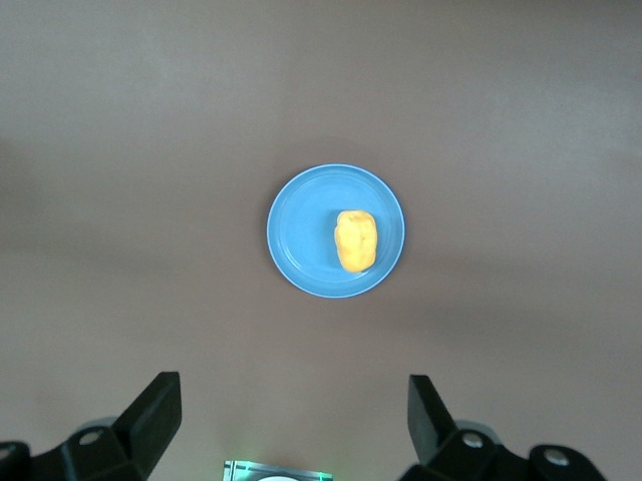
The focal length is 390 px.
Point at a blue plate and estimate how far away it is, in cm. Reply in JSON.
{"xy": [306, 207], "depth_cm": 56.6}
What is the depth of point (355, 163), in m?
0.556
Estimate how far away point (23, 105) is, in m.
0.542
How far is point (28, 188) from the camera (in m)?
0.570
